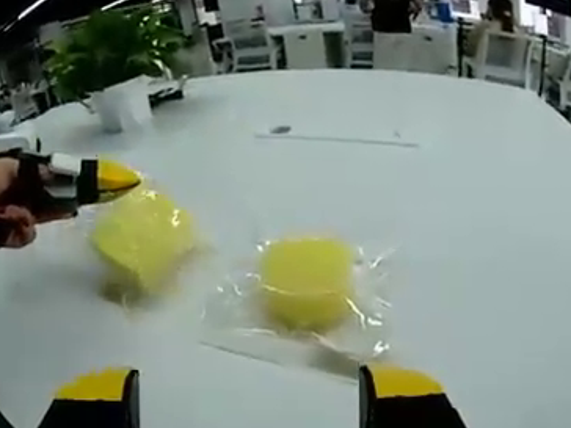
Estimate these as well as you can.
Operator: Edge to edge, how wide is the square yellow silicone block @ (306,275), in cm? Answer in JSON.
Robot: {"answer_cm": 7}
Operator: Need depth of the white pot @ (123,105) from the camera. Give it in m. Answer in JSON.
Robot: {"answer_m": 0.76}
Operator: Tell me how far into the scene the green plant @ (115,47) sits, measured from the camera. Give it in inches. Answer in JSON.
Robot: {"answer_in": 26}
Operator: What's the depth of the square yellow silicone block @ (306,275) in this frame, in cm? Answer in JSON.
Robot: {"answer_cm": 25}
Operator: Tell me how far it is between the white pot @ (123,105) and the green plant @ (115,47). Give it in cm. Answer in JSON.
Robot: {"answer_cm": 16}
